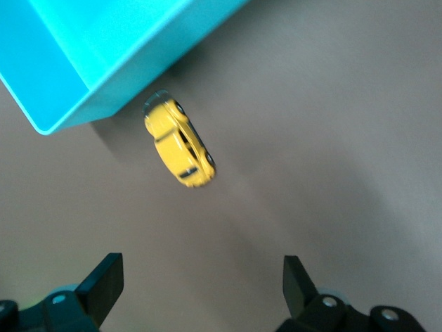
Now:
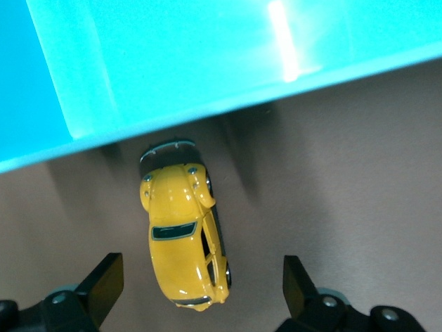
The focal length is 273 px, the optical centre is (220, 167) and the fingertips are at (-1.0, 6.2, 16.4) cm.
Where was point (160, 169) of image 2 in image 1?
[152, 109]
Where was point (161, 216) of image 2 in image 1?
[158, 132]
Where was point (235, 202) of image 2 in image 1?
[197, 114]
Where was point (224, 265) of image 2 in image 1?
[203, 151]
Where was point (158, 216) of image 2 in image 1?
[156, 132]
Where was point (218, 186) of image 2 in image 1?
[187, 109]
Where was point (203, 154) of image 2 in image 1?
[173, 94]
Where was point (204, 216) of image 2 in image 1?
[180, 124]
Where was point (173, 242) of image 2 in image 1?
[166, 140]
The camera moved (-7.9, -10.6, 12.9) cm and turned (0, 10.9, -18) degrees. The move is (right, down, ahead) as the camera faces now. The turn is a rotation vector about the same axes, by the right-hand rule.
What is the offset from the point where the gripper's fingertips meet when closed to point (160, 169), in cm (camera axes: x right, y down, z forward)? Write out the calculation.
Same point in image 1: (152, 109)
Lens distortion: small
Without the rotation = (152, 109) rotated by (0, -10.9, 18) degrees = (118, 78)
Parallax in y = 78 − 169 = -91 px
Pixels from centre = 78 − 167 = -89 px
Depth = (focal length × move down − pixels from centre × move ahead) / parallax = (273 × (-10.6) − (-89) × 12.9) / (-91) = (-2893.8 − (-1148.1)) / (-91) = -1745.7 / (-91) = 19.2 cm
Right of the camera = (x − centre x) × depth / focal length = (160 − 220) × 19.2 / 273 = -4.2 cm
Down from the camera = (y − centre y) × depth / focal length = (169 − 167) × 19.2 / 273 = 0.1 cm
Offset = (right, down, depth) − fingertips = (-4.2, 0.1, 19.2) − (-1.0, 6.2, 16.4) = (-3.2, -6.1, 2.8) cm
Between the fingers? no
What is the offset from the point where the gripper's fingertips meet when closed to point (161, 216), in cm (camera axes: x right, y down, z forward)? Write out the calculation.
Same point in image 1: (158, 132)
Lens distortion: small
Without the rotation = (158, 132) rotated by (0, -10.9, 18) degrees = (116, 103)
Parallax in y = 103 − 216 = -113 px
Pixels from centre = 103 − 167 = -64 px
Depth = (focal length × move down − pixels from centre × move ahead) / parallax = (273 × (-10.6) − (-64) × 12.9) / (-113) = (-2893.8 − (-825.6)) / (-113) = -2068.2 / (-113) = 18.3 cm
Right of the camera = (x − centre x) × depth / focal length = (161 − 220) × 18.3 / 273 = -4.0 cm
Down from the camera = (y − centre y) × depth / focal length = (216 − 167) × 18.3 / 273 = 3.3 cm
Offset = (right, down, depth) − fingertips = (-4.0, 3.3, 18.3) − (-1.0, 6.2, 16.4) = (-3.0, -2.9, 1.9) cm
Between the fingers? no
